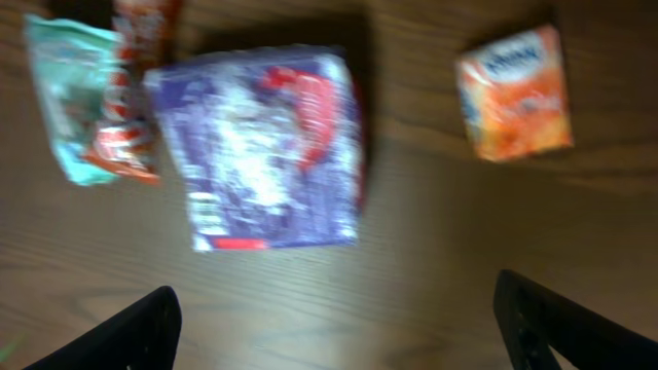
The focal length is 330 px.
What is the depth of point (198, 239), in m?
0.230
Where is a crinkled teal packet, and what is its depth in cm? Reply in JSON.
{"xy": [72, 46], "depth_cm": 20.9}
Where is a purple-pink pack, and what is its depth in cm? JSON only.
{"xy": [257, 107], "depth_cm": 18.9}
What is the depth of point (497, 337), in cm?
8.7
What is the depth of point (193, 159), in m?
0.206
